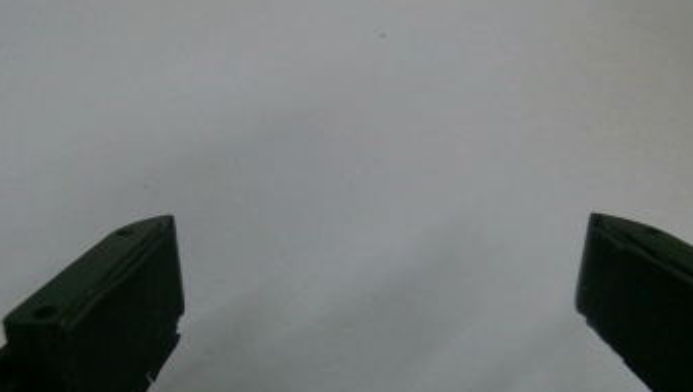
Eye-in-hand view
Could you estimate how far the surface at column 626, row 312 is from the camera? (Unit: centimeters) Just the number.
8.1
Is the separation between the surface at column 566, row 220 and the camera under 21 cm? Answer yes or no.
Yes
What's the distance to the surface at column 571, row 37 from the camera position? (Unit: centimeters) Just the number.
21.4
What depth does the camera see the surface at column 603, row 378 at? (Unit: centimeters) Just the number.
12.3
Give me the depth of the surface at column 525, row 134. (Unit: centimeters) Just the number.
17.4
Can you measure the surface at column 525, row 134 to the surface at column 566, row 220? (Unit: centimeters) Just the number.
3.9
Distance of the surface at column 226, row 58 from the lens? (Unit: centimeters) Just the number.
18.0
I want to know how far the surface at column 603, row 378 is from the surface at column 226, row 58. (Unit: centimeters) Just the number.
17.0
